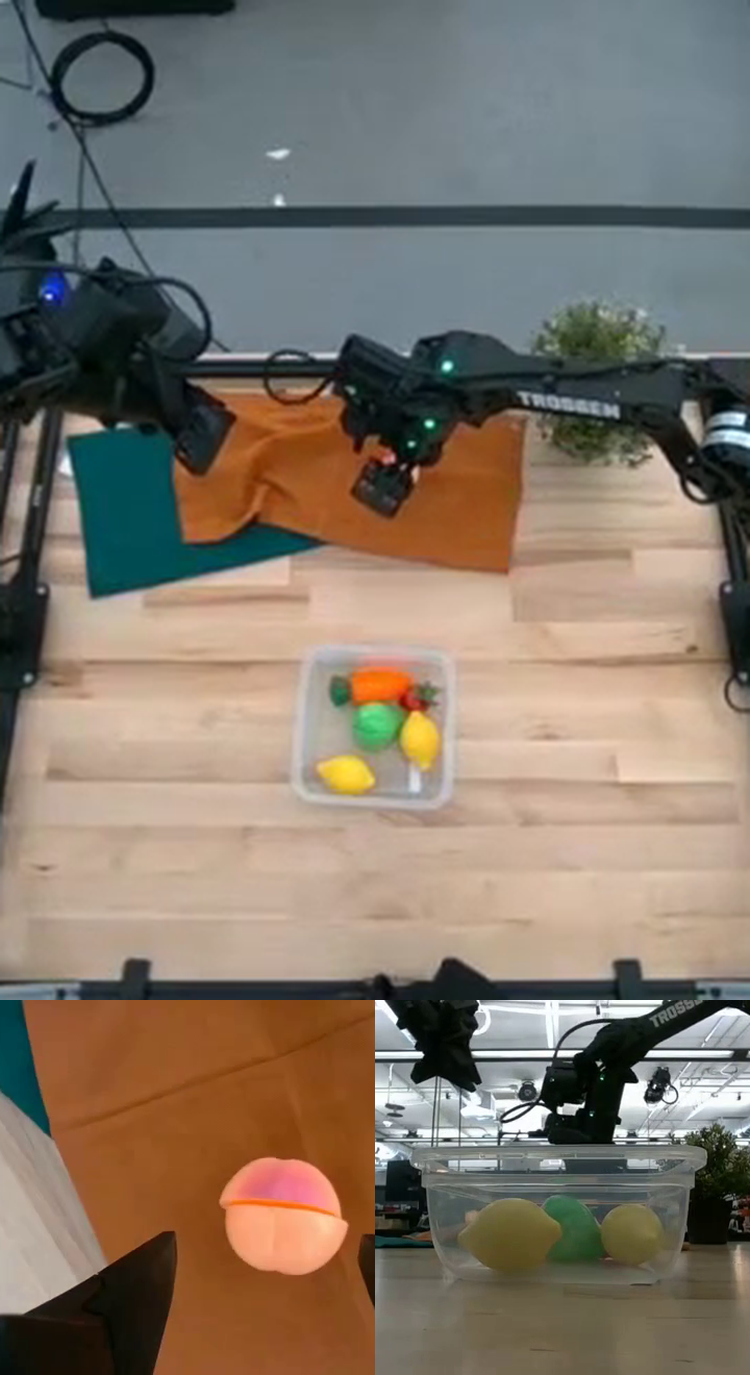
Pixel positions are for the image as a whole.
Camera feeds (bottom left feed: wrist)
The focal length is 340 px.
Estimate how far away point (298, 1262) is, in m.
0.142
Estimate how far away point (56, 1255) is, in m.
0.187
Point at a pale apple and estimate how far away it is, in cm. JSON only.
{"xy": [282, 1213], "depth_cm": 13.4}
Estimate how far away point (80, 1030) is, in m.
0.166
